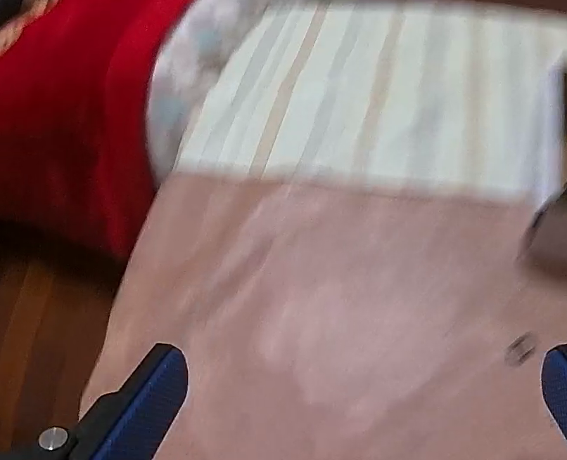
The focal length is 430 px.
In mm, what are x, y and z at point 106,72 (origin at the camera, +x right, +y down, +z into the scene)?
(-181, -152, 384)

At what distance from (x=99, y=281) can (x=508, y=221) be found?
84.9 centimetres

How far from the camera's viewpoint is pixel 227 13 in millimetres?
427

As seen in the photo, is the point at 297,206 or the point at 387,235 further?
the point at 297,206

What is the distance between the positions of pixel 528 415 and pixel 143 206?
0.409 m

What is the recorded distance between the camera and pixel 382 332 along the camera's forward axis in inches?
9.80

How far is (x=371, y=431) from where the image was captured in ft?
0.732

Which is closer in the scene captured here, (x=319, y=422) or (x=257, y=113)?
(x=319, y=422)

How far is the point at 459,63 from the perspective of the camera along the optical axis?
13.11 inches

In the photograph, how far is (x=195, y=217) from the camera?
326 millimetres

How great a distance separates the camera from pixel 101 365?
11.33 inches

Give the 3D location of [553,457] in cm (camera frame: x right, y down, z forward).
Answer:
(14.5, 13.2, 18.3)

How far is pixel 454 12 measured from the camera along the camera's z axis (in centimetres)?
36.9

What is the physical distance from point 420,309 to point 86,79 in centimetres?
38.1

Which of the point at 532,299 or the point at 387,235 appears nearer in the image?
the point at 532,299

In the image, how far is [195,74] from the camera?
1.304 feet

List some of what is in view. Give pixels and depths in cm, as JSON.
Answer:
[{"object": "red blanket", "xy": [62, 74], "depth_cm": 40.9}, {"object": "striped cloth", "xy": [373, 88], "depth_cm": 34.3}]

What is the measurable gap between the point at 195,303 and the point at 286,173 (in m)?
0.116
